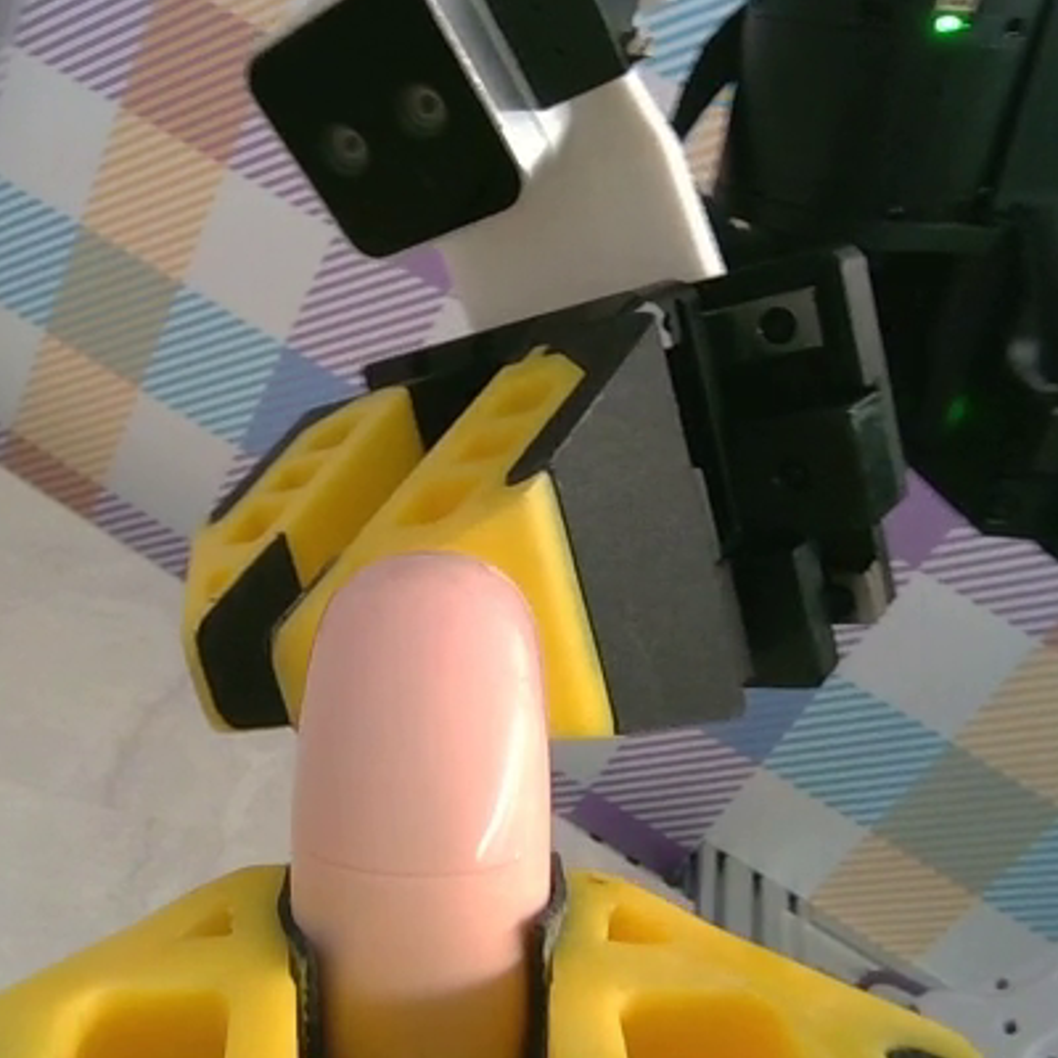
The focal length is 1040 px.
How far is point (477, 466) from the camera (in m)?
0.134
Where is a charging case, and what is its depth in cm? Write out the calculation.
Position in the image: (421, 810)
Endpoints: (292, 837), (551, 837)
Span in pixels = 551 - 292 = 259 px
Real span ~ 2.0 cm
Depth = focal length * real span / span in pixels = 1040 * 2.0 / 259 = 8.0 cm
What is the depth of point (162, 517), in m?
0.808
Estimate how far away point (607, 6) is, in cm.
15.4
